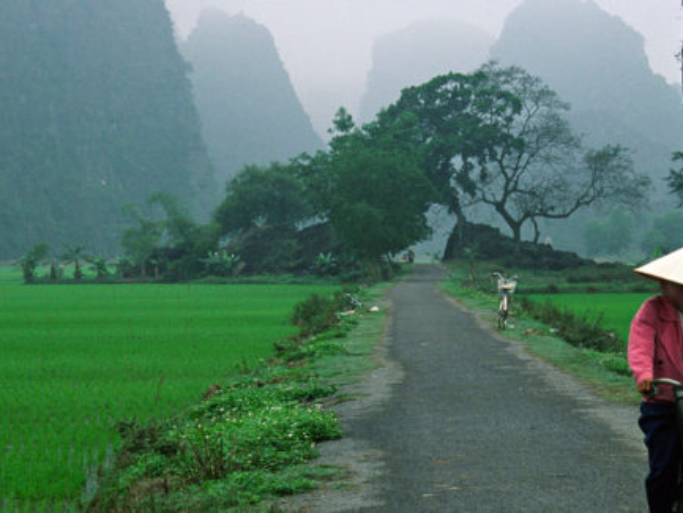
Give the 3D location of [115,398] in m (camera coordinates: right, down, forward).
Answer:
(-3.04, 1.91, 12.56)

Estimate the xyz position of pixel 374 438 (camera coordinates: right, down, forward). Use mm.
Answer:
(317, 1732, 8864)

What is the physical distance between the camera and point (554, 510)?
598 centimetres

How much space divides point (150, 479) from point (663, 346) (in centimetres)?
436

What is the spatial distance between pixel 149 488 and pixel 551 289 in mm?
39260

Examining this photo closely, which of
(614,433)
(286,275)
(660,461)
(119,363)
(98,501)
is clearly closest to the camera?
(660,461)

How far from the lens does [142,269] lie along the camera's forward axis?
74.9 metres

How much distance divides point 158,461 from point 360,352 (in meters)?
9.46

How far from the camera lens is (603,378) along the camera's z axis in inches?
512

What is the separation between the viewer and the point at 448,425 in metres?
9.43

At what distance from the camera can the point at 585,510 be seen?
19.6 feet

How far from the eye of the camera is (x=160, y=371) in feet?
51.4

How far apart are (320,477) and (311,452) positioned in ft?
2.84

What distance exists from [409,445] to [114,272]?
73.2 m

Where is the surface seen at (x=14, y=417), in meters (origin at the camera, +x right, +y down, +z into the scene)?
(-3.93, 1.94, 11.24)

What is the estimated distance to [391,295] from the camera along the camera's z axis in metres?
39.8

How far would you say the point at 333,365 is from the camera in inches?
596

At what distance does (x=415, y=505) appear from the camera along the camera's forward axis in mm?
6213

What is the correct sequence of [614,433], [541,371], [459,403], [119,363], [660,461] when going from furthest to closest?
[119,363] → [541,371] → [459,403] → [614,433] → [660,461]

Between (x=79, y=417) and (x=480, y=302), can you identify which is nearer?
(x=79, y=417)

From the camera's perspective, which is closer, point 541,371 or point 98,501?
point 98,501

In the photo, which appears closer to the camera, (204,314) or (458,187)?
(204,314)

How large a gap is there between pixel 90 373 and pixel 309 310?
1227 centimetres
